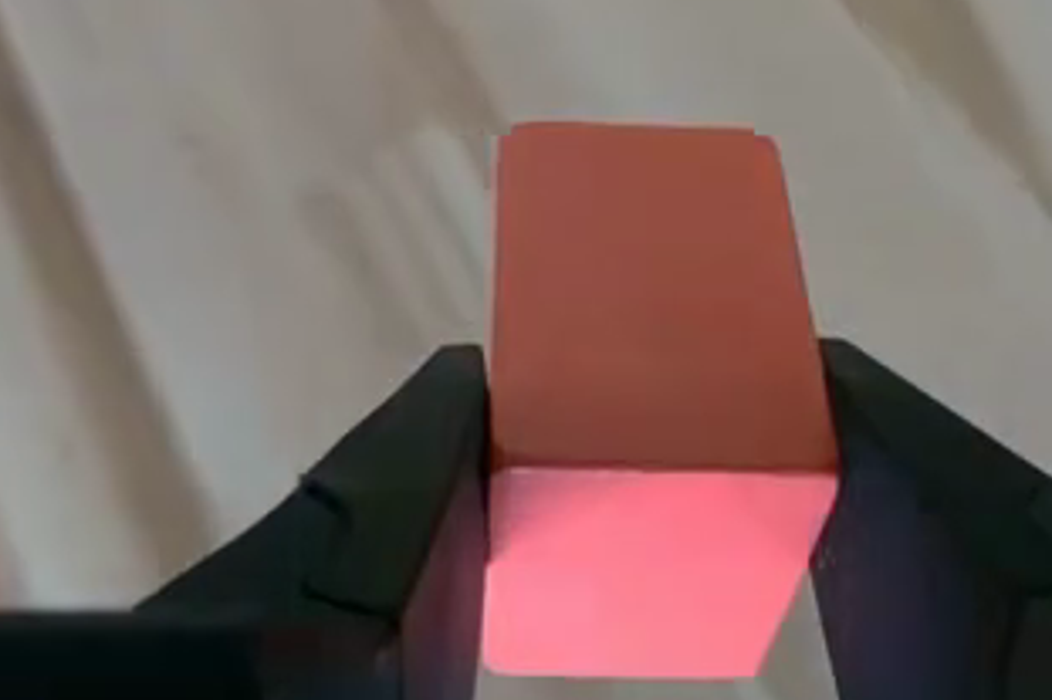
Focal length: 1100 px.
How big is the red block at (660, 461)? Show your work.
Real size ≈ 5.9 cm
Opposite edges: (657, 678), (665, 127)
Size in pixels = √((665 − 657)² + (678 − 127)²) = 551 px
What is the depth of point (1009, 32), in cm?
25.1
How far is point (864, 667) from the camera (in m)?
0.085
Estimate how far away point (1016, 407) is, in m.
0.229
